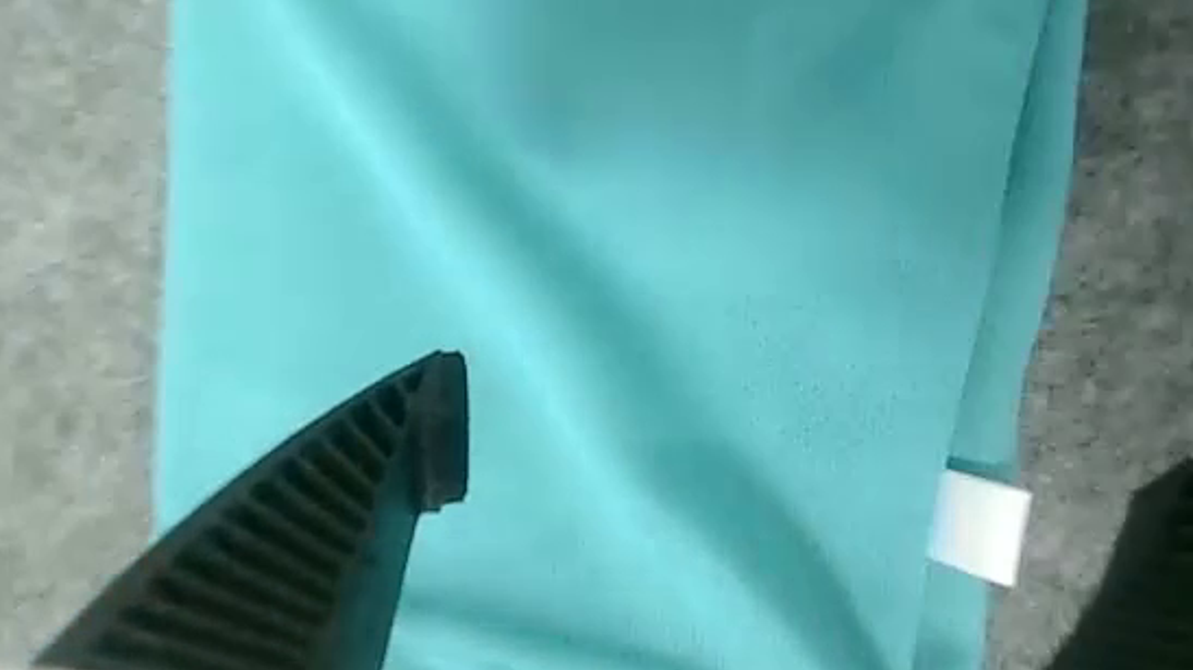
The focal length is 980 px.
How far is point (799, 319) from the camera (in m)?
0.171
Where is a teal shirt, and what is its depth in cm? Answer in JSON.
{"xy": [646, 138], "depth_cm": 17.3}
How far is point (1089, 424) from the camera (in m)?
0.161
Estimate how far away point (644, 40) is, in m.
0.170
